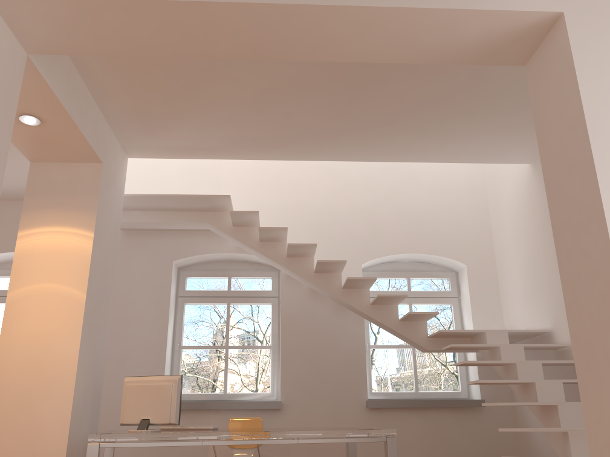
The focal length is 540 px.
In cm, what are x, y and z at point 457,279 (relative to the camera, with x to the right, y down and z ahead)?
(197, 66, 694)

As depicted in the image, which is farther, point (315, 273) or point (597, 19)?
point (315, 273)

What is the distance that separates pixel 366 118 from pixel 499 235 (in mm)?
2752

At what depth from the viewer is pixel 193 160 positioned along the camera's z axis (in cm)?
692

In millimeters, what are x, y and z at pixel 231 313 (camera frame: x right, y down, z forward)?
(-1156, 1327, 8404)

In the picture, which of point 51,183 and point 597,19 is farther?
point 51,183

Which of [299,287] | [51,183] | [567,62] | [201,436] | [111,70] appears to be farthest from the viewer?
[299,287]

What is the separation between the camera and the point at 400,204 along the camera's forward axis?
6.87 metres

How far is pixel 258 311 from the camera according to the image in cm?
843

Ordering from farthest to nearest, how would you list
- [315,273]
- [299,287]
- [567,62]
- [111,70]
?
1. [299,287]
2. [315,273]
3. [111,70]
4. [567,62]

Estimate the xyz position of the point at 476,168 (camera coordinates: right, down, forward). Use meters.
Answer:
(2.27, -0.80, 7.09)

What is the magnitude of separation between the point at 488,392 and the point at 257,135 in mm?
3912

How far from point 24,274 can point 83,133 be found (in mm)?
1261

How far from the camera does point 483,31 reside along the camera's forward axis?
3.15 meters

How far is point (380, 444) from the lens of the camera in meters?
5.91

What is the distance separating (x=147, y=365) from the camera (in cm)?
607

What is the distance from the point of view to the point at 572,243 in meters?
2.90

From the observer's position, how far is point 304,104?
4624 mm

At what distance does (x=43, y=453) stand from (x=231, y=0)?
3456mm

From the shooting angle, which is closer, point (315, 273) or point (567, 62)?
point (567, 62)

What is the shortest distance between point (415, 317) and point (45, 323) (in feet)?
11.2

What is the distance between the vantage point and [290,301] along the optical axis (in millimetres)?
6384

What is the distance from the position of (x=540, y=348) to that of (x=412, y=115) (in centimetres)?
251
